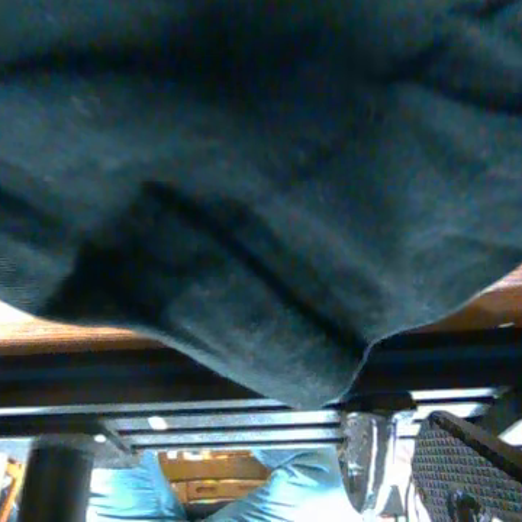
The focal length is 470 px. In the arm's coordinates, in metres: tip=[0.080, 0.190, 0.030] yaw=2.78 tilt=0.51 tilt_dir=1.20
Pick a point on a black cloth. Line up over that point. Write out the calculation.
Black cloth: pixel (245, 179)
Where the gripper would land: (198, 309)
Error right in the image ≈ 0.007 m
Error up in the image ≈ 0.043 m
Image right, in the arm's axes = (cos(yaw), sin(yaw)) = (cos(2.78), sin(2.78)) = (-0.935, 0.354)
Image up, in the arm's axes = (-sin(yaw), cos(yaw)) = (-0.354, -0.935)
Move = error right × image right + error up × image up = 0.007 × (-0.935, 0.354) + 0.043 × (-0.354, -0.935) = (-0.022, -0.038) m
New position = tip + move = (0.080, 0.190) + (-0.022, -0.038) = (0.058, 0.152) m
Distance to move = √((-0.022)² + (-0.038)²) = 0.044 m
Already lined up (within 0.02 m)? 0.044 ≥ 0.02, so no
